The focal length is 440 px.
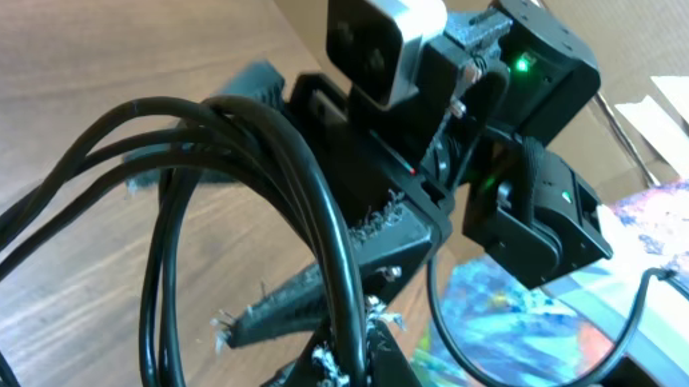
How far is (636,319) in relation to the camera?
0.908ft

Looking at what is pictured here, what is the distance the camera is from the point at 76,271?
0.48 metres

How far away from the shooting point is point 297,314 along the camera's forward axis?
0.15 metres

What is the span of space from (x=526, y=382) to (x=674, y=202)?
1.955ft

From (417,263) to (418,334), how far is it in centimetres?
70.9

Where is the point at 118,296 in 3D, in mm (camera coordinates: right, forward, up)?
(-253, 495, -116)

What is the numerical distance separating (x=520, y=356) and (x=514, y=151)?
1026mm

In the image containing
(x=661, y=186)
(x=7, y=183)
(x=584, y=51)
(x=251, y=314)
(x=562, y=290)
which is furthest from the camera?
(x=661, y=186)

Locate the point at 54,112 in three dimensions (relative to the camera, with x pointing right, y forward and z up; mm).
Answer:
(-354, 537, 99)

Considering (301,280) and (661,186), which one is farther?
(661,186)

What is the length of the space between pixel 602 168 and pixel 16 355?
36.61 inches

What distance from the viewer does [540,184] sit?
0.818ft

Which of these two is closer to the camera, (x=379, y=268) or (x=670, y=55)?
(x=379, y=268)

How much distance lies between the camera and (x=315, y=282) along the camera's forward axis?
0.15m

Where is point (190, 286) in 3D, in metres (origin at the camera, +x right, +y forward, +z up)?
(-0.195, 0.559, -0.118)

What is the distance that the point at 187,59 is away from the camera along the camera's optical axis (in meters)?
0.73

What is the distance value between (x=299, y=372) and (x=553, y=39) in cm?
20.7

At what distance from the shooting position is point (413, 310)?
845 millimetres

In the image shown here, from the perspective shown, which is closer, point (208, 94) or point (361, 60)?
point (361, 60)

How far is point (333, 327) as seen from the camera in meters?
0.08

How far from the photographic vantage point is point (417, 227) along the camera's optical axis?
166 millimetres

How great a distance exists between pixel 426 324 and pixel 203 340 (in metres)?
0.47

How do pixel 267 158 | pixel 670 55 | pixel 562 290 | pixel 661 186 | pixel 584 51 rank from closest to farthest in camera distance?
pixel 267 158 → pixel 584 51 → pixel 562 290 → pixel 670 55 → pixel 661 186
